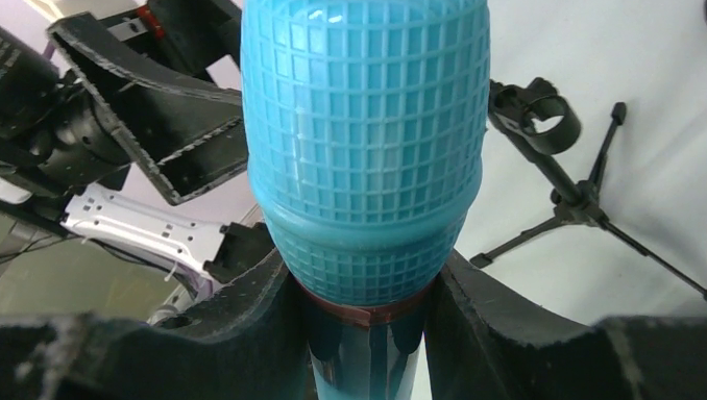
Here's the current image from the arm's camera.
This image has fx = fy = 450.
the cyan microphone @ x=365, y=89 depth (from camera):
2.4 inches
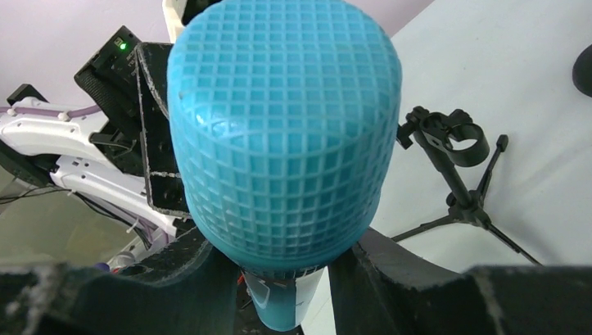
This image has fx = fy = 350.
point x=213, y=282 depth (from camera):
3.3 inches
